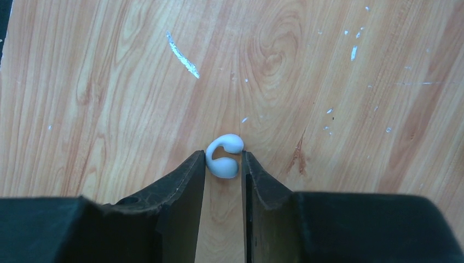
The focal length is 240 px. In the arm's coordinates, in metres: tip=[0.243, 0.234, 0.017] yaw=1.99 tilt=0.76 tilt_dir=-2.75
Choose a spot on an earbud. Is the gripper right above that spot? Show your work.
Earbud: at (222, 166)
Where the gripper would land: (220, 158)
Offset right in the picture ~ 0.002 m
Offset up in the picture ~ -0.006 m
Picture right, in the arm's axes = (cos(yaw), sin(yaw)) = (cos(1.99), sin(1.99)) = (-0.407, 0.913)
Picture up, in the arm's axes = (-sin(yaw), cos(yaw)) = (-0.913, -0.407)
Move = offset right * picture right + offset up * picture up = 0.002 * (-0.407, 0.913) + (-0.006) * (-0.913, -0.407) = (0.005, 0.004) m
Goal = tip + move = (0.243, 0.234) + (0.005, 0.004) = (0.248, 0.238) m
Length of the move = sqrt(0.005**2 + 0.004**2) = 0.006 m
Lined up (within 0.02 m)? 0.006 < 0.02, so yes
